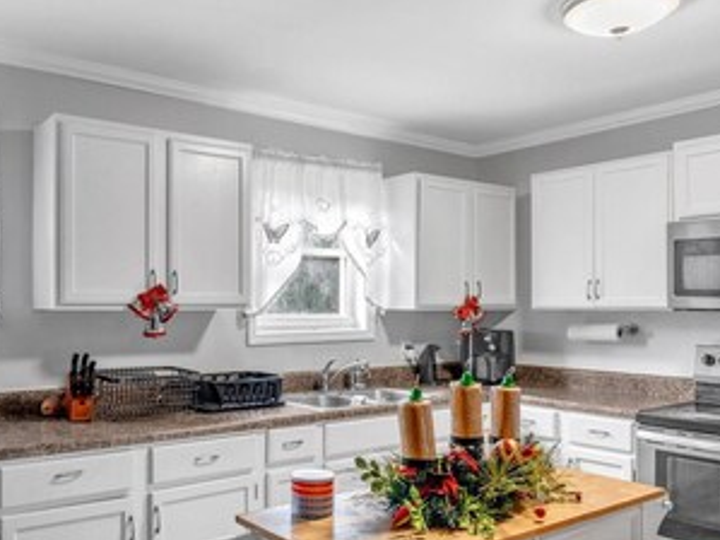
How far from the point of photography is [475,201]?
4.64 metres

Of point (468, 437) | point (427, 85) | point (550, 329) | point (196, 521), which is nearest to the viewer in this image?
point (468, 437)

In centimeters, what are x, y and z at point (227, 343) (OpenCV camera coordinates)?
(-71, 39, 371)

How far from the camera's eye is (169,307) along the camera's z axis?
3.14 metres

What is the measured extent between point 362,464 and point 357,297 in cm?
252

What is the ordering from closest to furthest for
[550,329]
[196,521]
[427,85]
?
[196,521]
[427,85]
[550,329]

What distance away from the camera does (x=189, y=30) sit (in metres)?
2.90

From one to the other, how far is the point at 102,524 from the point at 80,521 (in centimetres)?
9

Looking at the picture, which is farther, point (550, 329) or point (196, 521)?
point (550, 329)

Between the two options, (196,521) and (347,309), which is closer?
(196,521)

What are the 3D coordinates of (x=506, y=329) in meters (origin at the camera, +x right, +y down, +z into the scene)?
(0.96, 0.41, 4.96)

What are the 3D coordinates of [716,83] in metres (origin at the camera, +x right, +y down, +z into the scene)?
(1.74, -0.91, 3.86)

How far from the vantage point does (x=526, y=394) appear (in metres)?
4.28

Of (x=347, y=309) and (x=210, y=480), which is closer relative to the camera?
(x=210, y=480)

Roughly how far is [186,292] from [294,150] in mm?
1241

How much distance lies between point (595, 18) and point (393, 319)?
2.29 m

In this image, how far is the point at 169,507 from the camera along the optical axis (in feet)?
9.06

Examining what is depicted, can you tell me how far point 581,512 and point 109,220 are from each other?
213 centimetres

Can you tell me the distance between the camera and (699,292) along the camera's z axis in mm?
3719

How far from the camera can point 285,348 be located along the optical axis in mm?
3965

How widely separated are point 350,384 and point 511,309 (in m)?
1.37

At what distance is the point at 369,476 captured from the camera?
187 centimetres

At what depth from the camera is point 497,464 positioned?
1.94 meters
